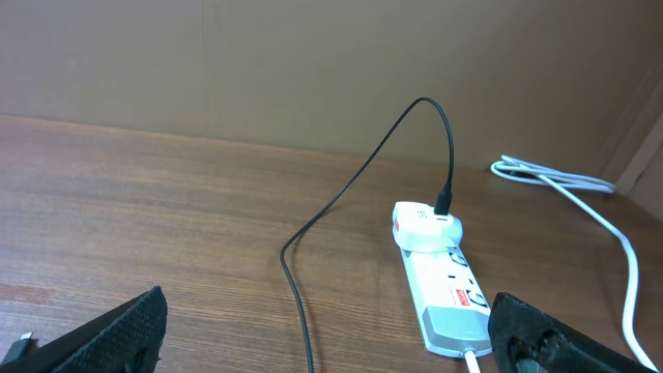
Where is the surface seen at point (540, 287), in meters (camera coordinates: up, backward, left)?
(-0.111, -0.363, -0.231)

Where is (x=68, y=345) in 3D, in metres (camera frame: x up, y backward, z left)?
(-0.030, -0.063, 0.049)

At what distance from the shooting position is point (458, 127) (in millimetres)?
597

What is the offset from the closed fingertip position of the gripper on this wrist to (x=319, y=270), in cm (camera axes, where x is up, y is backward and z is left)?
(-5.4, -25.5, 0.9)

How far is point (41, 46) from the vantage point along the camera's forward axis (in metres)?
0.55

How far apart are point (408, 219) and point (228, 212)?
0.22 meters

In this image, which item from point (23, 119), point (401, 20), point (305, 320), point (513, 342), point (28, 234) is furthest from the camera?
point (23, 119)

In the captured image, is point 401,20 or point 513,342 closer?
point 513,342

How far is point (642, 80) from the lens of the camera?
0.55m

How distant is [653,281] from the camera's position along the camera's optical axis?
1.297ft

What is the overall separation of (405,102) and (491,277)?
32.6 cm

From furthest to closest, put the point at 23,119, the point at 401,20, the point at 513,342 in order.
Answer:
the point at 23,119 > the point at 401,20 > the point at 513,342

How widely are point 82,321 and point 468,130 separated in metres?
0.60

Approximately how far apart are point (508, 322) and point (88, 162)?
1.882 ft

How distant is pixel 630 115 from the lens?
0.57 metres

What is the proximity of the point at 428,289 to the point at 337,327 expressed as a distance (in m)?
0.09

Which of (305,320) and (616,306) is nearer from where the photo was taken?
(305,320)

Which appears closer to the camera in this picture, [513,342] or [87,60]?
[513,342]

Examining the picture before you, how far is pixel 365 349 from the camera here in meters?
0.28

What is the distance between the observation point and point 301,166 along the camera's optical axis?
0.56 metres

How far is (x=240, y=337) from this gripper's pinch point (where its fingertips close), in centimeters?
21.1

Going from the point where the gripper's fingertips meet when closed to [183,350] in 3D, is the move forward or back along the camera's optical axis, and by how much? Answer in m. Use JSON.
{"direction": "forward", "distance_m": 0.162}

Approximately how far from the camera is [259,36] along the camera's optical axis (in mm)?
534

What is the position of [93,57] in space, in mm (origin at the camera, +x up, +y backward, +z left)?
(215, -557, 393)

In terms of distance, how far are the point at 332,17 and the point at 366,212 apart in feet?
1.01

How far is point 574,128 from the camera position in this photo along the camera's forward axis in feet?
1.94

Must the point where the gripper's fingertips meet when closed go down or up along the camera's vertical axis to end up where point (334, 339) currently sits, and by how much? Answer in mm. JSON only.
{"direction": "down", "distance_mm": 94}
